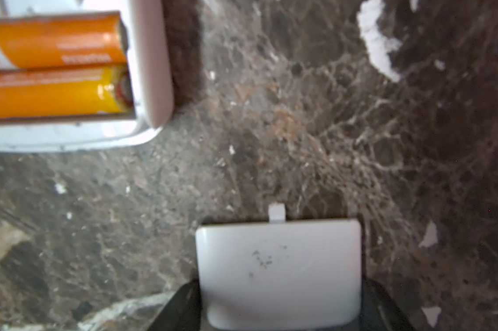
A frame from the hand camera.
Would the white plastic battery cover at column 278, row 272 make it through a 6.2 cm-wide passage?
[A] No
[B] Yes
[B]
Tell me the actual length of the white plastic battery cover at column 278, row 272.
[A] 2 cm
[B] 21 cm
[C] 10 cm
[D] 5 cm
[D]
